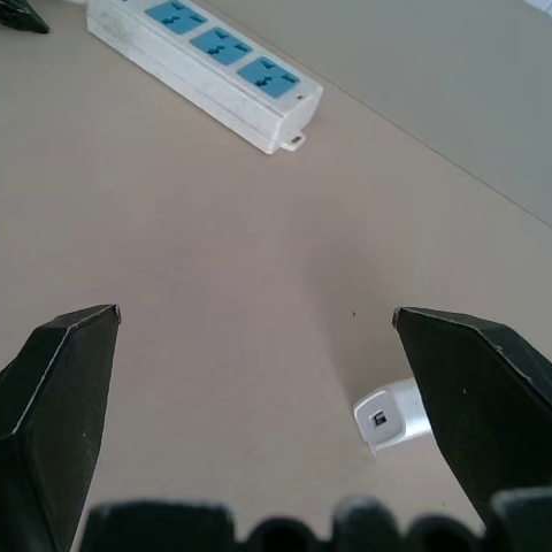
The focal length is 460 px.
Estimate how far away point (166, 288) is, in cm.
25.3
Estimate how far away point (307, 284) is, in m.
0.282
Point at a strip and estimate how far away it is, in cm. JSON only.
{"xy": [205, 71], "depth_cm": 32.4}
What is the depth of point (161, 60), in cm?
33.9
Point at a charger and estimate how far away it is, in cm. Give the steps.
Location: (393, 416)
Edge pixels: (381, 388), (400, 443)
Apparent size = √((400 − 381)² + (443 − 388)²) = 58 px
True size ≈ 2.7 cm
Distance from the camera = focal length × true size ÷ apparent size = 460 × 2.7 ÷ 58 = 21.4 cm
